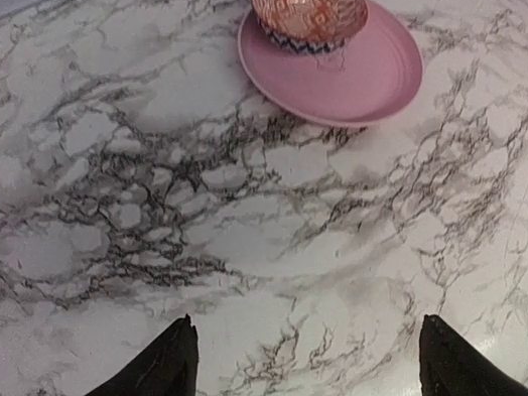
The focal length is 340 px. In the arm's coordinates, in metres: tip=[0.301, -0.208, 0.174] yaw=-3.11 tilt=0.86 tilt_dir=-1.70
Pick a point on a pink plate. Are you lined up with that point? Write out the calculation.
Pink plate: pixel (355, 86)
Spot straight below the gripper: (269, 317)
Gap right in the picture ~ 0.084 m
Gap up in the picture ~ 0.222 m
Picture right, in the arm's axes = (cos(yaw), sin(yaw)) = (cos(-3.11), sin(-3.11)) = (-1.000, -0.032)
Picture up, in the arm's axes = (-sin(yaw), cos(yaw)) = (0.032, -1.000)
Move = gap right * picture right + gap up * picture up = 0.084 * (-1.000, -0.032) + 0.222 * (0.032, -1.000) = (-0.077, -0.225) m
Goal = tip + move = (0.301, -0.208) + (-0.077, -0.225) = (0.224, -0.433) m
Distance to move = sqrt((-0.077)**2 + (-0.225)**2) = 0.238 m
Lined up (within 0.02 m)? 0.238 >= 0.02, so no
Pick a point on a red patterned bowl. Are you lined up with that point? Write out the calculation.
Red patterned bowl: pixel (308, 12)
Spot straight below the gripper: (269, 317)
Gap right in the picture ~ 0.034 m
Gap up in the picture ~ 0.312 m
Picture right, in the arm's axes = (cos(yaw), sin(yaw)) = (cos(-3.11), sin(-3.11)) = (-1.000, -0.032)
Picture up, in the arm's axes = (-sin(yaw), cos(yaw)) = (0.032, -1.000)
Move = gap right * picture right + gap up * picture up = 0.034 * (-1.000, -0.032) + 0.312 * (0.032, -1.000) = (-0.024, -0.313) m
Goal = tip + move = (0.301, -0.208) + (-0.024, -0.313) = (0.277, -0.521) m
Distance to move = sqrt((-0.024)**2 + (-0.313)**2) = 0.314 m
Lined up (within 0.02 m)? 0.314 >= 0.02, so no
